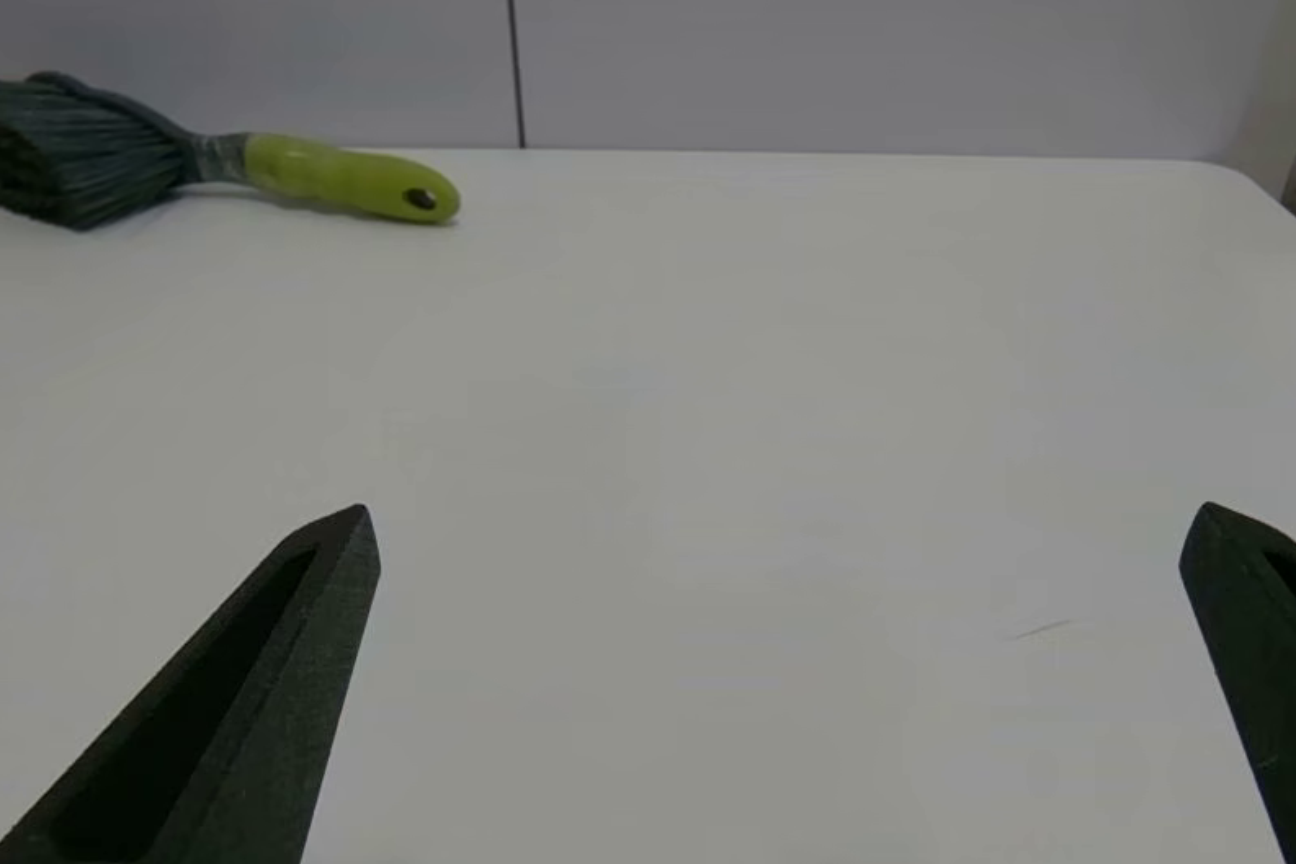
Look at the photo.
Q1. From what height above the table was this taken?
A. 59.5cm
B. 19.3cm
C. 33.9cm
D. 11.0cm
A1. B

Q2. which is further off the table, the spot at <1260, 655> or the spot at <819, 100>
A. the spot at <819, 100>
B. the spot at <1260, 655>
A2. B

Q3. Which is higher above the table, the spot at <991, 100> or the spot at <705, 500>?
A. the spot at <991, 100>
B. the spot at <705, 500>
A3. A

